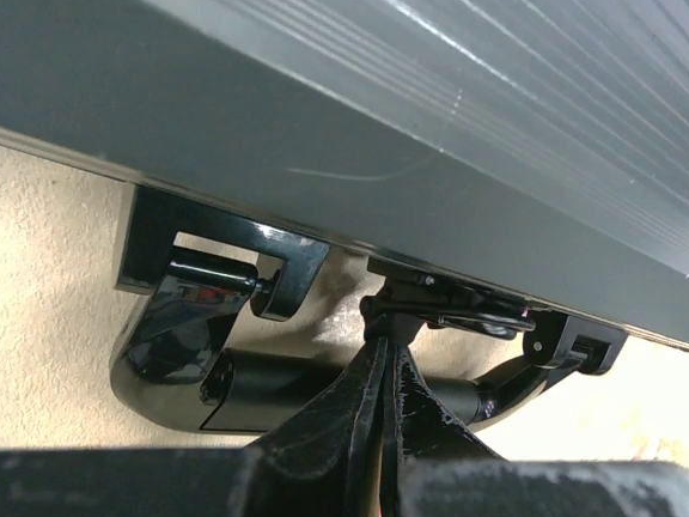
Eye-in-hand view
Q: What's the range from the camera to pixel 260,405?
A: I'd estimate 0.135m.
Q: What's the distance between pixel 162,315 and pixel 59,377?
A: They're about 0.045m apart.
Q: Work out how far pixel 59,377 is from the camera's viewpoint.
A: Its depth is about 0.133m.
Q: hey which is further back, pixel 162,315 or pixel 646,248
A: Pixel 162,315 sits farther back.
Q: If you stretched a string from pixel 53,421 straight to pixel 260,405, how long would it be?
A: approx 0.049m
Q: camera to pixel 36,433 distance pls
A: 0.133m or so.
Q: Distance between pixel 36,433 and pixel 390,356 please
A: approx 0.087m
